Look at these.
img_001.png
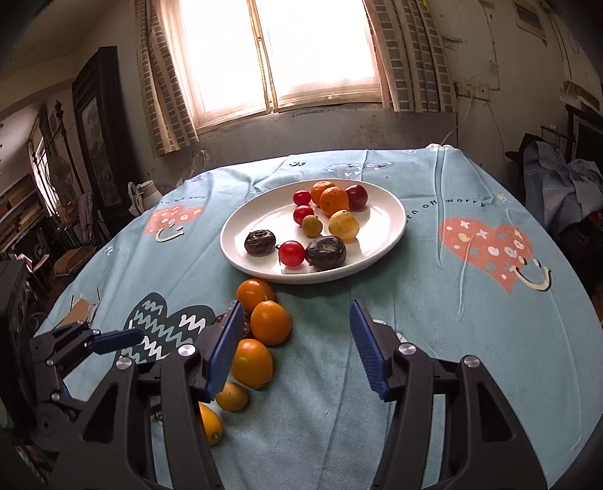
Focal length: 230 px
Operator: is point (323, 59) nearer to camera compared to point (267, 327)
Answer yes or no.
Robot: no
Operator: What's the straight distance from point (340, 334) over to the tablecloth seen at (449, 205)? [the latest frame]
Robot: approximately 26.5 centimetres
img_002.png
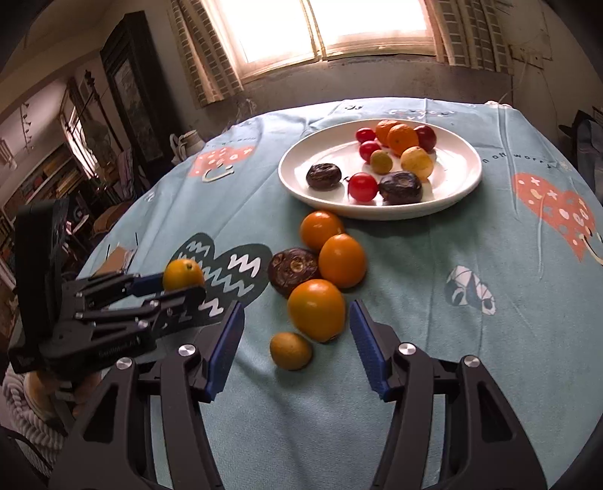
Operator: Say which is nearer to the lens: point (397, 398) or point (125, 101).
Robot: point (397, 398)
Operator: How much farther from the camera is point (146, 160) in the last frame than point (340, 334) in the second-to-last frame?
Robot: 134.7 centimetres
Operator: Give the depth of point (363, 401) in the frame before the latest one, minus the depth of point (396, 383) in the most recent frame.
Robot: 7.3 centimetres
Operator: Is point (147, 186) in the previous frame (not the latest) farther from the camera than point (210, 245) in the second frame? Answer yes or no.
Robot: yes
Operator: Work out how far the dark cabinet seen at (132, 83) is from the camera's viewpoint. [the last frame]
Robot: approximately 100.7 centimetres
